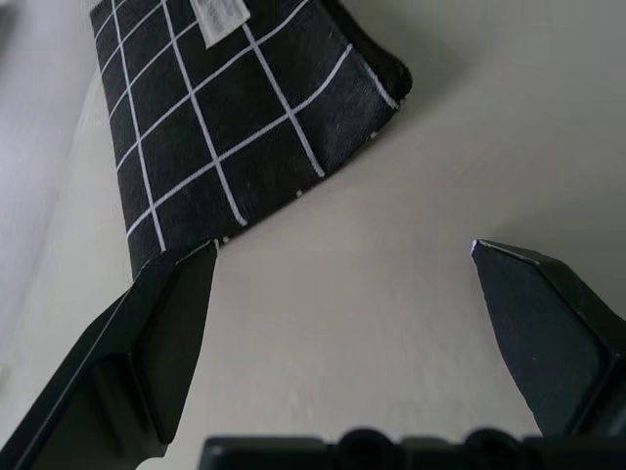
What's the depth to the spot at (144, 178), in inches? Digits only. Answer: 6.9
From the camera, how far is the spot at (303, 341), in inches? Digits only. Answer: 5.1
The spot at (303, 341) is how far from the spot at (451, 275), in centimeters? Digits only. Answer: 5.2
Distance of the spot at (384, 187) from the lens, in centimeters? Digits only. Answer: 12.9
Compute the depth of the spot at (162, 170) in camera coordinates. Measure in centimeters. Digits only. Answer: 17.0
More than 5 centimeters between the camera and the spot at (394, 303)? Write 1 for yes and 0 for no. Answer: 1
